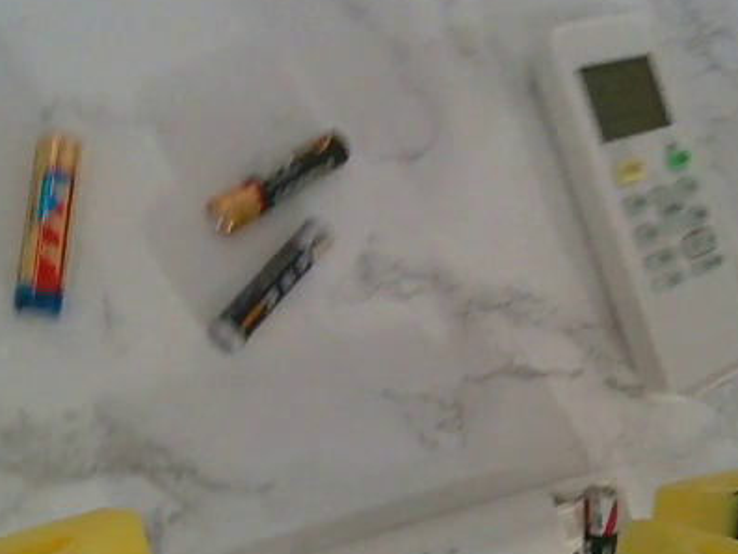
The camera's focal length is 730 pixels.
Sliding the battery seen at (250,199) straight sideways out of the frame, which way is the shorter trip, left or right?
(A) left (B) right
(A)
Right or left: which direction should I push the battery seen at (250,199) to widen its gap from the photo's centre line?
(A) right (B) left
(B)
If I slice the image with a vertical cut through the gripper, which piece, right or left, would contain the white remote control?
(A) right (B) left
(A)
Sweeping right in the camera image, does the gripper travel toward or away from the white remote control?
(A) toward (B) away from
(A)
